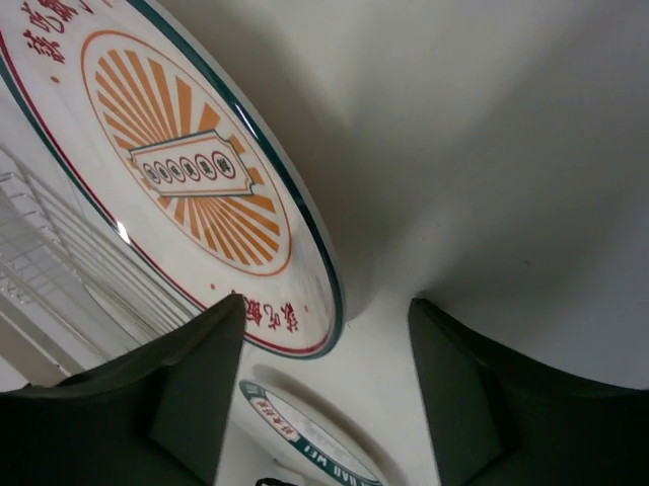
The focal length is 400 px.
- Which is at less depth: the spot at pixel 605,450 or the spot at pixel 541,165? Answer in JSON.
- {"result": "spot at pixel 605,450"}
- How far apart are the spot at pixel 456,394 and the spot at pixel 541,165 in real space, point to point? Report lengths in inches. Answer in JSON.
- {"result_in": 2.2}
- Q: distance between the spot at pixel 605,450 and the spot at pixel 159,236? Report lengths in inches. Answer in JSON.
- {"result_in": 10.0}
